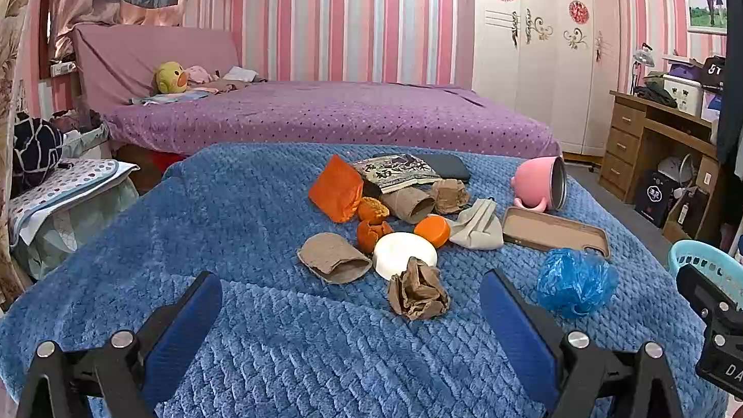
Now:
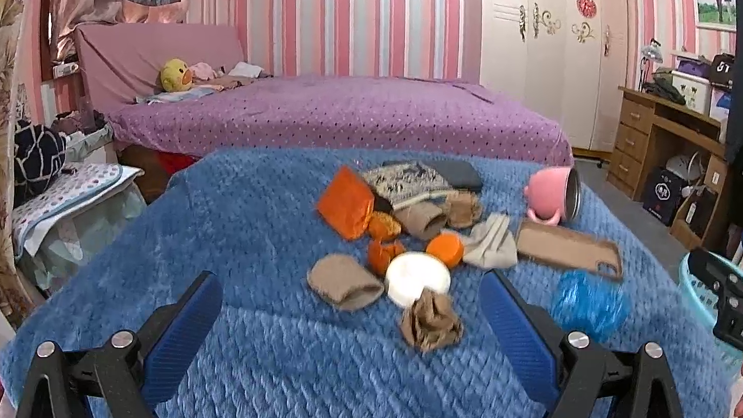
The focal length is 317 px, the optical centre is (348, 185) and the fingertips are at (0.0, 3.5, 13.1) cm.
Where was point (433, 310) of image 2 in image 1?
[419, 278]
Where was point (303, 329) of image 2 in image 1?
[292, 300]
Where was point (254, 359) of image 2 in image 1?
[244, 328]
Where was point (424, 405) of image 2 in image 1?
[412, 372]
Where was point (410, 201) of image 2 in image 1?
[398, 186]
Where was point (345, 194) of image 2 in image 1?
[336, 181]
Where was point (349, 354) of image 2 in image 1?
[337, 322]
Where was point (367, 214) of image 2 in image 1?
[356, 198]
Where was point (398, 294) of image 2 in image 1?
[386, 269]
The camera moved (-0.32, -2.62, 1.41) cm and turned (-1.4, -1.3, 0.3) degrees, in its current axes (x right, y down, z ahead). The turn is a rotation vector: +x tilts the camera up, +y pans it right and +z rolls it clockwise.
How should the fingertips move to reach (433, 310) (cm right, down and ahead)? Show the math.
Same point in image 1: (419, 278)
Lens distortion: too large to triangulate
Depth by eye ≈ 20.8 cm
Right of the camera ≈ 6.0 cm
Down from the camera ≈ 8.9 cm
From the fingertips = (right, down, depth) − fingertips = (6.0, 8.9, 20.8) − (0.0, 3.5, 13.1) = (6.0, 5.4, 7.7) cm
Between the fingers? no
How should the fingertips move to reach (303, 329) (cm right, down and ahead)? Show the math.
Same point in image 1: (292, 300)
Lens distortion: too large to triangulate
Depth by eye ≈ 22.2 cm
Right of the camera ≈ -3.5 cm
Down from the camera ≈ 11.0 cm
From the fingertips = (right, down, depth) − fingertips = (-3.5, 11.0, 22.2) − (0.0, 3.5, 13.1) = (-3.5, 7.5, 9.1) cm
Between the fingers? no
